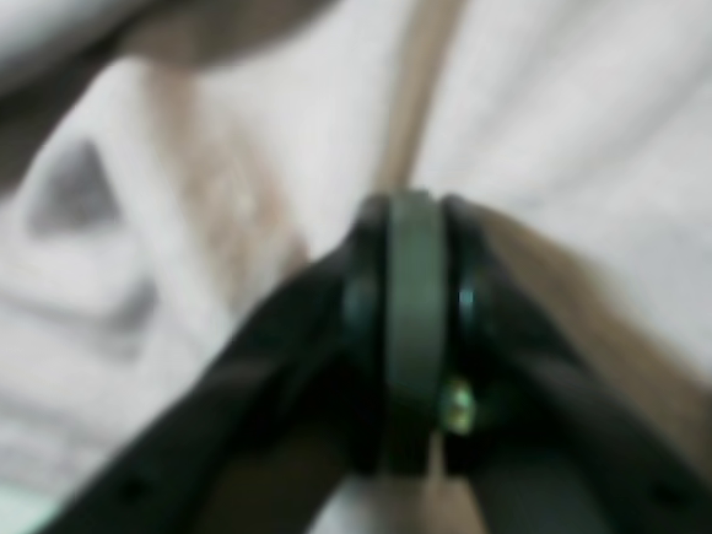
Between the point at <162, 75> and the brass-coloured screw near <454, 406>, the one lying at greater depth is the point at <162, 75>.
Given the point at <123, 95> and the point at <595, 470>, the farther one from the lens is the point at <123, 95>.
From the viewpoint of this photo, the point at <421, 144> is 4.8 inches away.
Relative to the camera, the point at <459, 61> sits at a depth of 4.6 inches.
